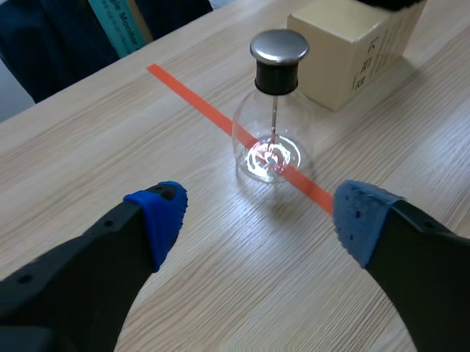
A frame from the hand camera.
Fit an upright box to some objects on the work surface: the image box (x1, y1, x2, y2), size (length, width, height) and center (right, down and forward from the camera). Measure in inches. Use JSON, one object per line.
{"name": "clear glass bottle", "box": [232, 29, 314, 183], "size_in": [3.2, 2.1, 6.1], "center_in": [1.5, -2.2, 11.6]}

